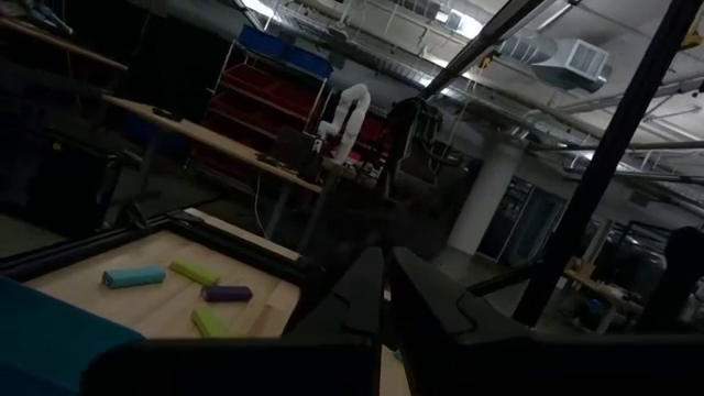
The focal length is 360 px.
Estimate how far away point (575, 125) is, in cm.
419.7
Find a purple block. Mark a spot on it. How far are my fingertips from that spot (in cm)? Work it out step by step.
Where the fingertips would meet: pixel (387, 263), depth ≈ 11.0 cm
Purple block: pixel (216, 293), depth ≈ 53.0 cm
Ahead = object depth - fingertip depth = 53.0 - 11.0 = 42.0 cm
Right of the fingertips ≈ -21.7 cm
Down from the fingertips ≈ 11.9 cm
Straight-line distance = √(ahead² + right² + down²) = √(42.0² + (-21.7)² + 11.9²) = 48.7 cm
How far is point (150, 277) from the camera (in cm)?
49.9
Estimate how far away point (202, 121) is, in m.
3.629
